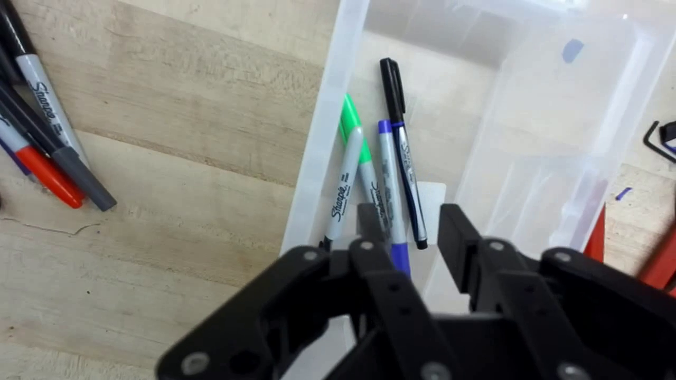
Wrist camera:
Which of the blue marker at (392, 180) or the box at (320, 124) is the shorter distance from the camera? box
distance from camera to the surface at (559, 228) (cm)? 22.3
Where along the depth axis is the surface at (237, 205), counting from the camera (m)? 0.301
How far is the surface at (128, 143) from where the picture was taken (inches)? 11.2
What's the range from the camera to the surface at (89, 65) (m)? 0.268
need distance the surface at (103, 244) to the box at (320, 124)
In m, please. 0.227
